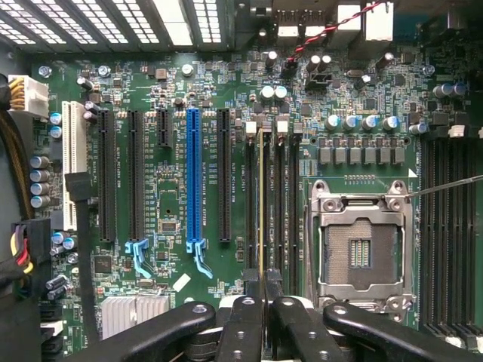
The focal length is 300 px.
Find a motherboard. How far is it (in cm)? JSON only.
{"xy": [232, 164], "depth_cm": 20.9}
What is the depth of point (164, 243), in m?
0.21
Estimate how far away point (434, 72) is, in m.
0.21
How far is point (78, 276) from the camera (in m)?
0.21
